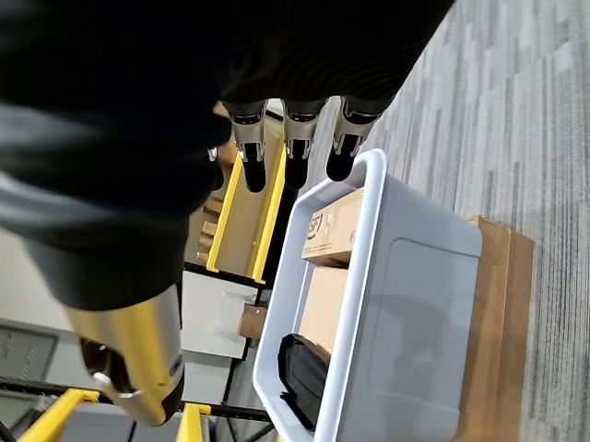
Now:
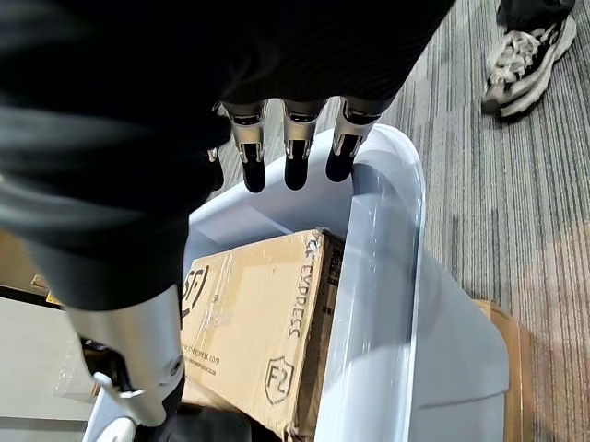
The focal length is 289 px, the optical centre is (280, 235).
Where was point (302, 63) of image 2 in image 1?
on the gripper
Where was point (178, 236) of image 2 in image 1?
on the gripper
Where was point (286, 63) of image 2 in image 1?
on the gripper
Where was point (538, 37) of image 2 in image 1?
out of view
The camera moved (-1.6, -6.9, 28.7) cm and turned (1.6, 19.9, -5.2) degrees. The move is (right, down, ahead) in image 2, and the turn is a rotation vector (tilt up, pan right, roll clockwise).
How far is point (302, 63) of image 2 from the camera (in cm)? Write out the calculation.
Same point in image 1: it moves with the camera, so can't triangulate
Depth by eye ≈ 6.6 cm
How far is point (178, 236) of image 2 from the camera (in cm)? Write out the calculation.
Same point in image 1: it moves with the camera, so can't triangulate
Depth by eye ≈ 6.0 cm
